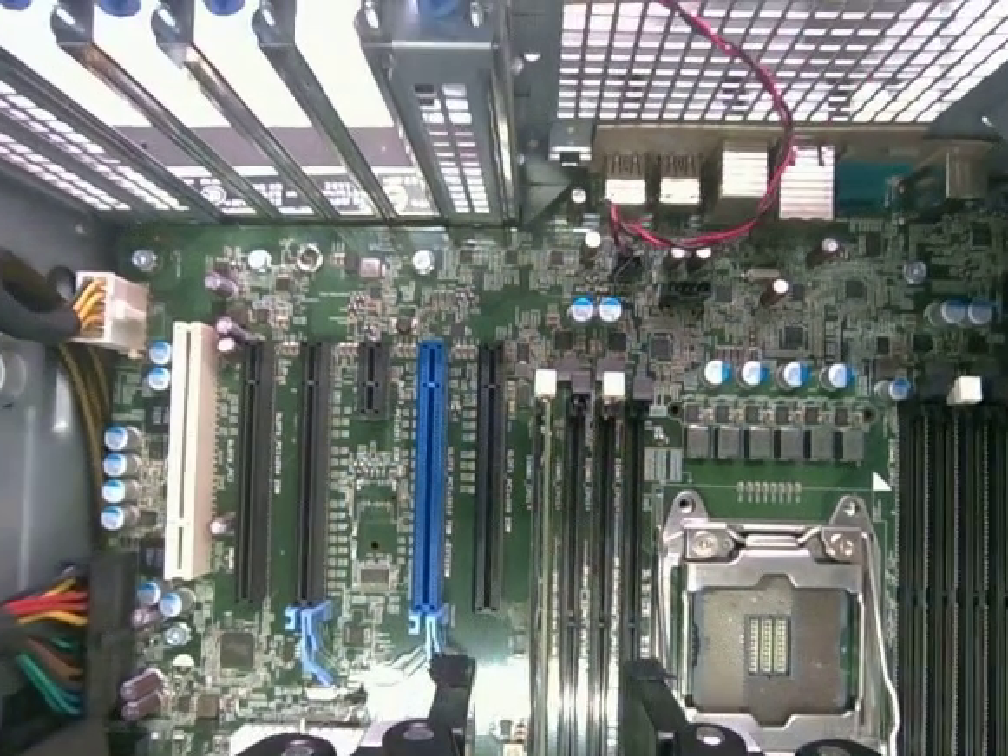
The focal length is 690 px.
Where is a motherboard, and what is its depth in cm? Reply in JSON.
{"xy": [554, 455], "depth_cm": 23.5}
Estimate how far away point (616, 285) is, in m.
0.24
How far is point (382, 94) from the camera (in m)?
0.15
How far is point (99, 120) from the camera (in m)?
0.17
